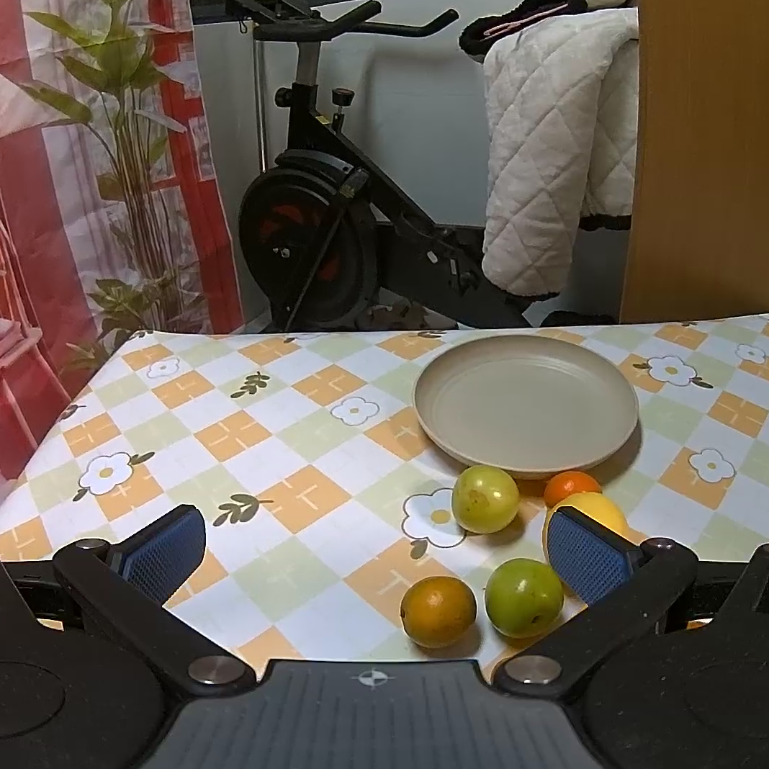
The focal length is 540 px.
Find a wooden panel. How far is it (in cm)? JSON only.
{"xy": [739, 112], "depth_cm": 49.9}
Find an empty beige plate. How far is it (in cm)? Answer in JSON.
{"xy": [526, 401], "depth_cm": 47.2}
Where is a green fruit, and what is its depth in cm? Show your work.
Position in the image: (486, 498)
Edges: (451, 500), (520, 500)
Span in the image = 520 - 451 = 69 px
Real span ~ 4.7 cm
Depth = focal length * real span / span in the image = 540 * 4.7 / 69 = 36.8 cm
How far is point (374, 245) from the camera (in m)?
1.320
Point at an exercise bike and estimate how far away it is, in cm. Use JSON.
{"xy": [330, 214], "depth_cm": 128.1}
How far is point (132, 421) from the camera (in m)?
0.507
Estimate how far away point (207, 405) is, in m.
0.521
